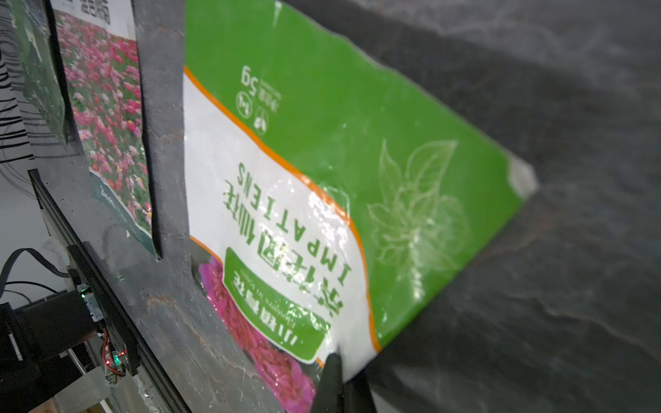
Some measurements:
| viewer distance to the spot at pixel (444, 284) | 6.4 centimetres |
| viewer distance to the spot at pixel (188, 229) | 15.2 centimetres |
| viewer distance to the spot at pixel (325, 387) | 7.4 centimetres |
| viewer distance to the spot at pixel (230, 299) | 13.1 centimetres |
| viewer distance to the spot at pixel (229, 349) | 16.2 centimetres |
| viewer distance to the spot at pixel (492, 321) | 6.1 centimetres |
